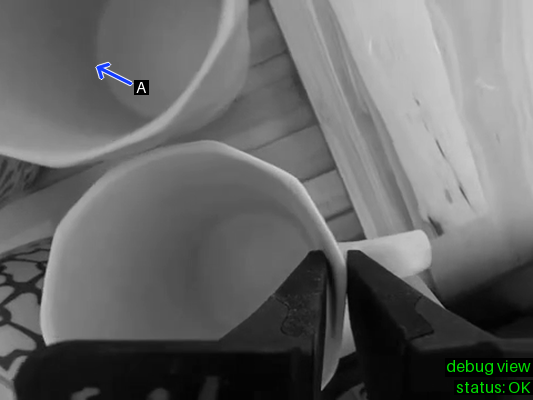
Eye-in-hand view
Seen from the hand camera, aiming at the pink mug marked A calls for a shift up.
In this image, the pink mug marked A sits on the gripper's left.
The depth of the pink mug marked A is 16.9 centimetres.
